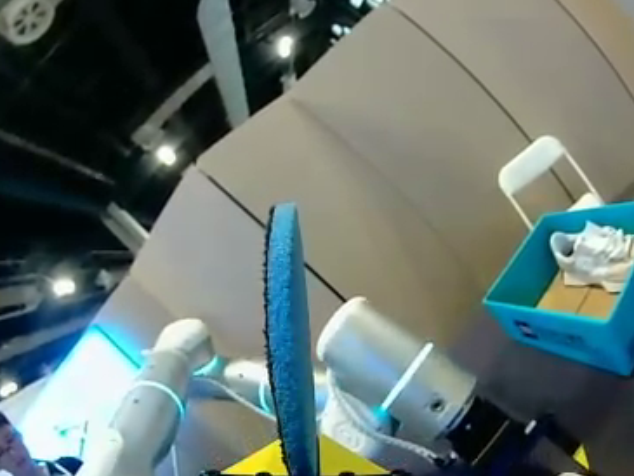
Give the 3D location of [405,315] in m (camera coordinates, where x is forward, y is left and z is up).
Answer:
(1.789, -0.452, -0.383)

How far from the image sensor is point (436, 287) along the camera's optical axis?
1.90m

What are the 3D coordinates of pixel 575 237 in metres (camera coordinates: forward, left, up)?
(0.681, -0.583, 0.029)

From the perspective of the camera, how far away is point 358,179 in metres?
1.92

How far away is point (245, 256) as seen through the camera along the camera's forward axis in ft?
5.69

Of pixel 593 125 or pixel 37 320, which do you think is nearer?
pixel 593 125

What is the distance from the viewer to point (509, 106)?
1.80 metres

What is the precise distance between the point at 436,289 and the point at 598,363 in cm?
142.0

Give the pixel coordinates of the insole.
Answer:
(287, 346)

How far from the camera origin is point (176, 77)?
4.79 meters

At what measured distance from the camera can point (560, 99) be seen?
5.553 ft

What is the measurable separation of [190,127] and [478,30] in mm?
4724

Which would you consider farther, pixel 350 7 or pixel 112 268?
pixel 112 268

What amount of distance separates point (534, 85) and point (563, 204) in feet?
2.36

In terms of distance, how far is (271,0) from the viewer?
4680 millimetres

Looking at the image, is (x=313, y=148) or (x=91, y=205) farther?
(x=91, y=205)

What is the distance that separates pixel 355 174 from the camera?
1915 mm

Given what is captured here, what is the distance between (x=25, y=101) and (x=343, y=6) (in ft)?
15.36
